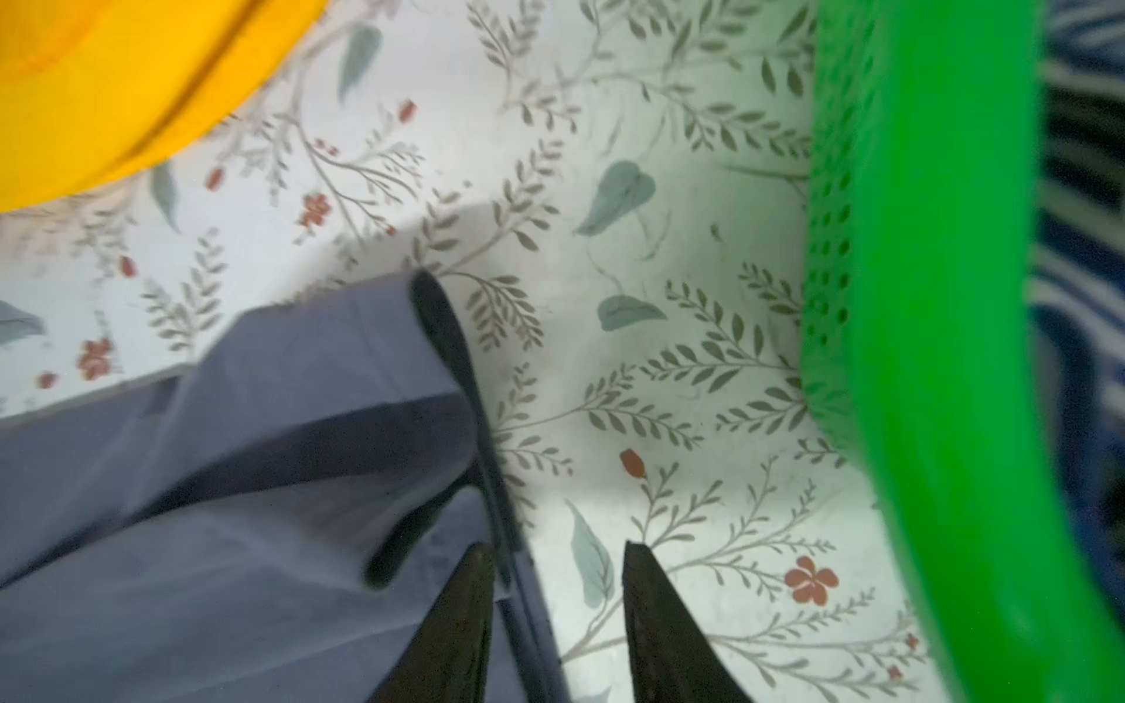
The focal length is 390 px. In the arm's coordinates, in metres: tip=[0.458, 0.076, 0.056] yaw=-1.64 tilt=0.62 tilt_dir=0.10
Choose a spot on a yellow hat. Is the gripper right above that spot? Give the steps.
Yellow hat: at (123, 77)
Spot straight below the gripper: (574, 521)
Error right in the picture: about -0.173 m
Error up in the picture: about 0.152 m
Picture right, in the arm's axes = (cos(yaw), sin(yaw)) = (cos(-1.64), sin(-1.64)) = (-0.069, -0.998)
Picture up, in the arm's axes = (-sin(yaw), cos(yaw)) = (0.998, -0.069)
Move = error right * picture right + error up * picture up = -0.173 * (-0.069, -0.998) + 0.152 * (0.998, -0.069) = (0.164, 0.162) m
New position = tip + move = (0.458, 0.076) + (0.164, 0.162) = (0.622, 0.238) m
Distance to move = sqrt(0.164^2 + 0.162^2) = 0.231 m
Lined up (within 0.02 m)? 0.231 >= 0.02, so no
